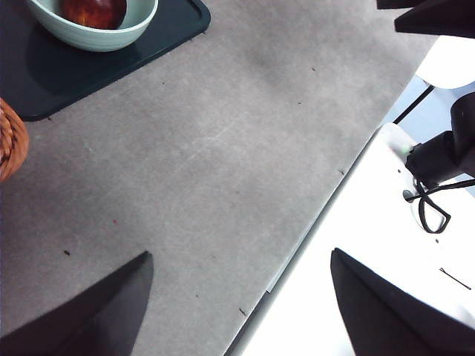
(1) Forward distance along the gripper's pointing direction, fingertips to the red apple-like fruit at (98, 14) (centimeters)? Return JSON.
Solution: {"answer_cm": 23.8}
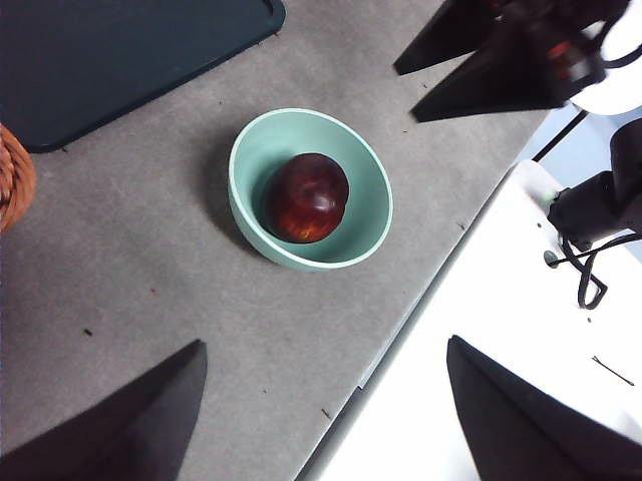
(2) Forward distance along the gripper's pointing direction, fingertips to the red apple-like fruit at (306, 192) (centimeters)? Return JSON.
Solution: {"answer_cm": 19.3}
